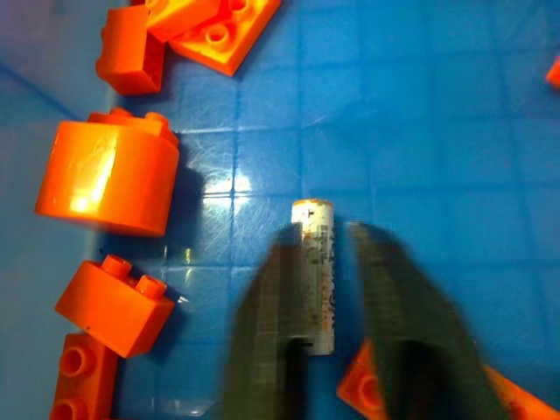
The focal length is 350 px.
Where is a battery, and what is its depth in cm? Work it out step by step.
Pixel: (317, 274)
Endpoints: (311, 198), (321, 356)
Apparent size = √((321 − 311)² + (356 − 198)²) = 158 px
Real size ≈ 4.6 cm
Distance from the camera = focal length × real size ÷ apparent size = 350 × 4.6 ÷ 158 = 10.2 cm
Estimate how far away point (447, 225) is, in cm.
11.8
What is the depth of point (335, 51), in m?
0.141
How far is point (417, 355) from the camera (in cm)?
6.1
